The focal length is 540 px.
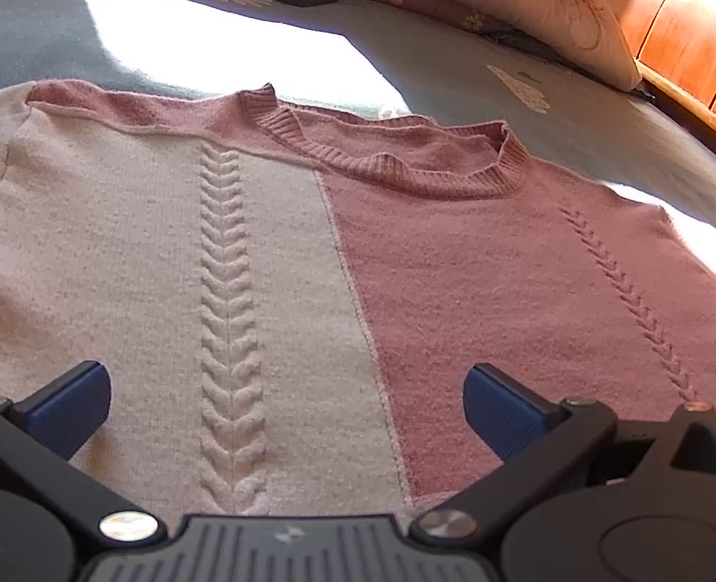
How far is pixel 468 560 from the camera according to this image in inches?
2.27

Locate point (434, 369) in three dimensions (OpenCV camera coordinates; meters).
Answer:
(0.030, 0.031, 0.208)

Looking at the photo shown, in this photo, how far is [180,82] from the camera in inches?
13.13

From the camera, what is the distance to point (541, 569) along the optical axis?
0.180ft

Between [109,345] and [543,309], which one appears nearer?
[109,345]

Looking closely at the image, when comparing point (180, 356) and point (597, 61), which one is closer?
point (180, 356)

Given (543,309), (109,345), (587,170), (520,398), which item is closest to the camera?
(520,398)

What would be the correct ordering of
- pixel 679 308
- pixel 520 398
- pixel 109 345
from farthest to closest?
pixel 679 308 → pixel 109 345 → pixel 520 398

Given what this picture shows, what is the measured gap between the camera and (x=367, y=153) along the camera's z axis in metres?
0.336

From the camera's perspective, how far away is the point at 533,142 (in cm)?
46.3

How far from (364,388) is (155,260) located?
0.311 feet

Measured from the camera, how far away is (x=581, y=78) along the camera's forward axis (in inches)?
33.82

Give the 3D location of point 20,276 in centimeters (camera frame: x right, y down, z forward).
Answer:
(-11.7, -0.3, 16.4)

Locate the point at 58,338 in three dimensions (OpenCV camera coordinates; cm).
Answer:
(-9.6, 1.7, 15.6)

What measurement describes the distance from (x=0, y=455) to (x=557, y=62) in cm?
103.5

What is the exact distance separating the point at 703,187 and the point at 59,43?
0.747m

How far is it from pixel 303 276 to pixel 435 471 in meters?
0.098

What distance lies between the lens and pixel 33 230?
0.184 meters

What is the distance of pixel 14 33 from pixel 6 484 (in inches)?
15.67

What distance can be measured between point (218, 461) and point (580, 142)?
0.504 m

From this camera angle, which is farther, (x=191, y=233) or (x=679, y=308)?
(x=679, y=308)

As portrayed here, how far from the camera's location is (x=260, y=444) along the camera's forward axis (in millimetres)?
159

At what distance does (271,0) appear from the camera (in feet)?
1.980
